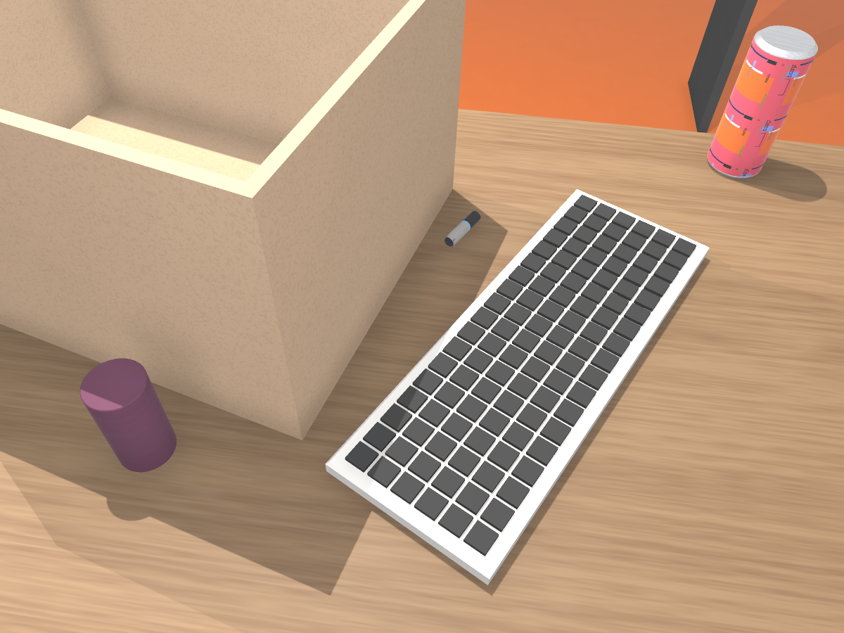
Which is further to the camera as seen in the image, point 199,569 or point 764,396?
point 764,396

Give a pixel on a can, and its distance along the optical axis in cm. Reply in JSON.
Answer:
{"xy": [761, 100], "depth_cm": 63.3}

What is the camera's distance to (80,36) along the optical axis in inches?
27.63

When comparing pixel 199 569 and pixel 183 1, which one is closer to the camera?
pixel 199 569

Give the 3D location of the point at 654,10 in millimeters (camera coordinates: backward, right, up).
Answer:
(-2824, 924, 1218)

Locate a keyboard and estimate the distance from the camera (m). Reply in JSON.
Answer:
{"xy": [518, 382], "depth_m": 0.515}

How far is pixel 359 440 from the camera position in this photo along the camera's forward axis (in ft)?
1.59

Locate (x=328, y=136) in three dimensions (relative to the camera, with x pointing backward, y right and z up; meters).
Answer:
(-0.389, -0.051, 0.098)

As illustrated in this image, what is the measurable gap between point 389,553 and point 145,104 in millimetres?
552

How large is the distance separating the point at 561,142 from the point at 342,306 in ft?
1.17

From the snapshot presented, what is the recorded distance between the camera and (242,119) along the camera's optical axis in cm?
71.2

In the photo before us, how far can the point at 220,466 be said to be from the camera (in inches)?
19.11

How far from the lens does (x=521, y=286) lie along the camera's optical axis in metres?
0.58

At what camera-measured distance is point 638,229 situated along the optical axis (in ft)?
2.05

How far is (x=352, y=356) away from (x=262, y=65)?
0.30m

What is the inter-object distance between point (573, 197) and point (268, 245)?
0.37 meters

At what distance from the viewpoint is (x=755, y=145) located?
667mm

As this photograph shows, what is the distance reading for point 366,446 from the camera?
0.48m
